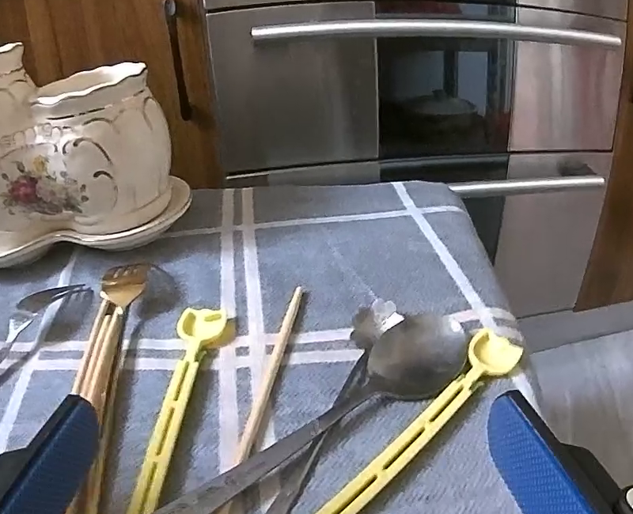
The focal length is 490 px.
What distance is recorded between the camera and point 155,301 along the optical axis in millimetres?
271

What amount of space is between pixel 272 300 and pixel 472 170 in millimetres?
479

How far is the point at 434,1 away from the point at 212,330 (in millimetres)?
491

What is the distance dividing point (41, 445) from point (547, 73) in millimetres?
693

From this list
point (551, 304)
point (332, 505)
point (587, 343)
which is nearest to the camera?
point (332, 505)

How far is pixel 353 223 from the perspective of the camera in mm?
334

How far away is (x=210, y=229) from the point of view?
0.34 meters

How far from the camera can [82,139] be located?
0.840 ft

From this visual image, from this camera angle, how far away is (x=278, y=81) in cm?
56.0

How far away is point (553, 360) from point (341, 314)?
79.4 centimetres

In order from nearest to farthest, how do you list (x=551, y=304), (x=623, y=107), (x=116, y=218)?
(x=116, y=218) → (x=623, y=107) → (x=551, y=304)

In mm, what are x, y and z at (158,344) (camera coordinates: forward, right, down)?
(241, -82, 45)

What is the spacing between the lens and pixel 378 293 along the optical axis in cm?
26.7

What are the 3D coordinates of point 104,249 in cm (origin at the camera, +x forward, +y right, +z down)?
(32.2, -14.9, -0.6)

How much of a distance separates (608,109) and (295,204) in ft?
1.83

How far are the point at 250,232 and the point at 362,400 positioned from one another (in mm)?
165

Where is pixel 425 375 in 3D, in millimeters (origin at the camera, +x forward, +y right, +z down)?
(204, 48, 51)

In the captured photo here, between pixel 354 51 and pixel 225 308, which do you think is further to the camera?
pixel 354 51

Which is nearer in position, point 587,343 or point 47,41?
point 47,41

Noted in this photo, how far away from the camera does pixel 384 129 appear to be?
61.1 cm

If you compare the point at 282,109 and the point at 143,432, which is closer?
the point at 143,432

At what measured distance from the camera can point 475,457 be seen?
0.572ft

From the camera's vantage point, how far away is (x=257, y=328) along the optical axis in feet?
0.82
